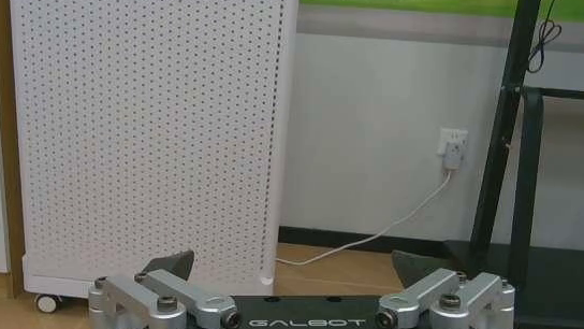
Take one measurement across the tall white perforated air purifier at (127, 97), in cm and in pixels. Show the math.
Real size ≈ 54.5 cm
Edges: (17, 97), (289, 97)
Size in the image = 289 − 17 = 272 px
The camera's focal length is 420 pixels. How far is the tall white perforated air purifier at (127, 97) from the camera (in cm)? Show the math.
Distance = focal length × real size ÷ size in the image = 420 × 54.5 ÷ 272 = 84.2 cm
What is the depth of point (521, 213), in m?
1.049
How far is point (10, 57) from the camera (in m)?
0.887
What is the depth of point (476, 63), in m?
1.273
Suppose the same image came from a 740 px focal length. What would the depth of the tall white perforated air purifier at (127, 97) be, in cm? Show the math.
Distance = focal length × real size ÷ size in the image = 740 × 54.5 ÷ 272 = 148.3 cm
